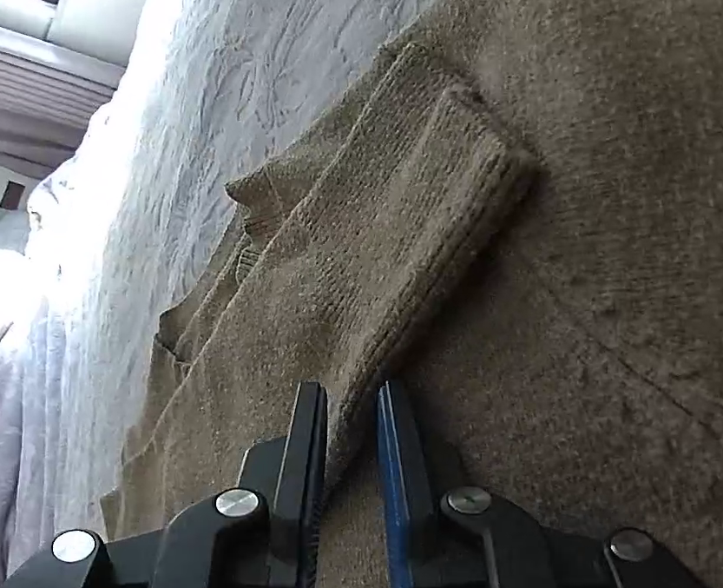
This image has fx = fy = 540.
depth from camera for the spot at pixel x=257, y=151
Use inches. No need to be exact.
It's 10 in away.
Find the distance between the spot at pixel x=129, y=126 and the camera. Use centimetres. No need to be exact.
About 81 cm from the camera.
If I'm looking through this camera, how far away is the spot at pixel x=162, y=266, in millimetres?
I'd estimate 375 mm.
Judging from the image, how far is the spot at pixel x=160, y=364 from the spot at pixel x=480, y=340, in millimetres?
approx 245 mm
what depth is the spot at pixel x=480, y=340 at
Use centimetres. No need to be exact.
I'd say 10 cm.
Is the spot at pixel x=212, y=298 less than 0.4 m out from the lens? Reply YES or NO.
YES
